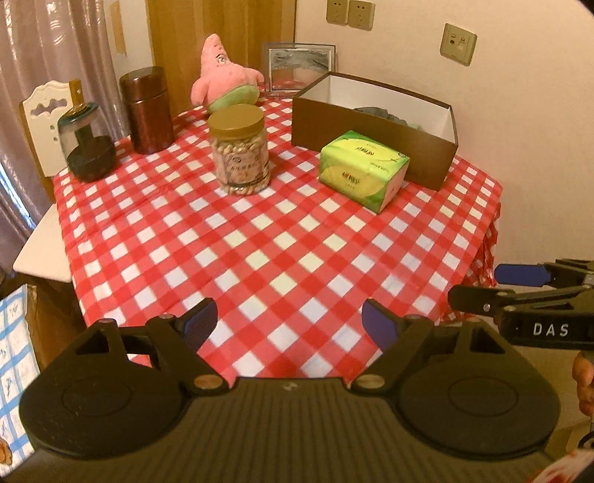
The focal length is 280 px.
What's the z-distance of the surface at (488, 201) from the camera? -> ~19.8 in
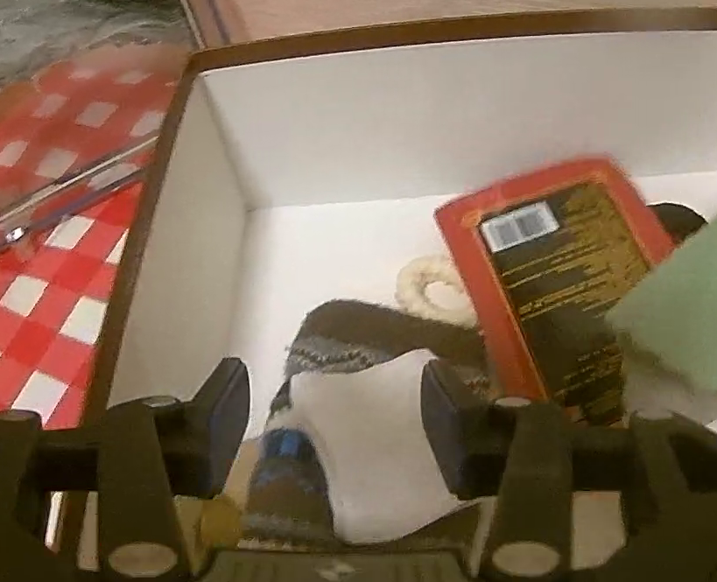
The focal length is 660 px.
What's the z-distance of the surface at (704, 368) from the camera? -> ~7.5 in
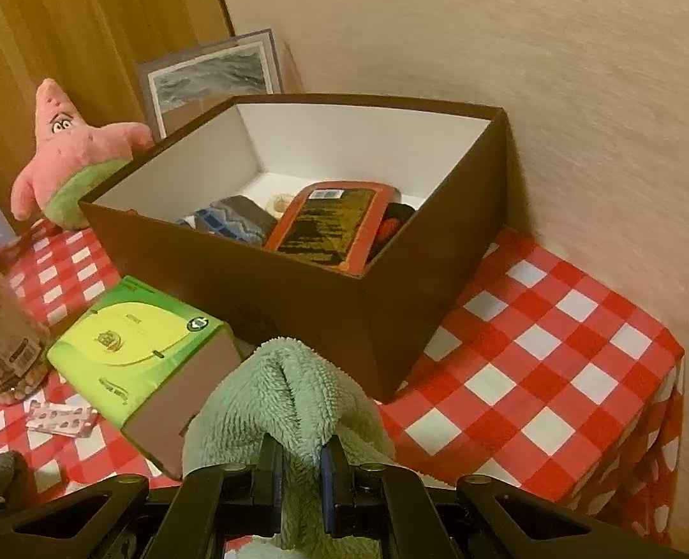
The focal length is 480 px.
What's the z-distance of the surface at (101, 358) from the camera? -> ~11.5 in
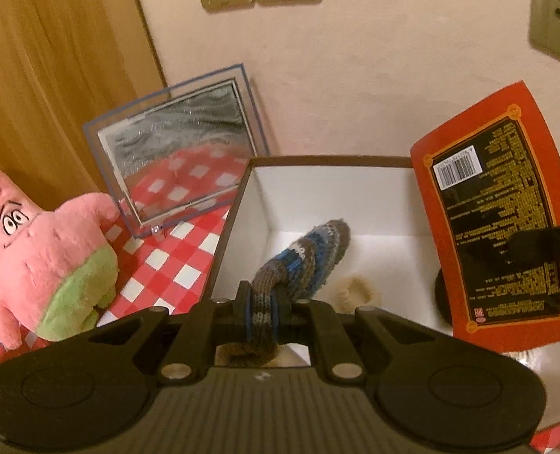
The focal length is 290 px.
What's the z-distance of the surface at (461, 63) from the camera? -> ~8.2 in
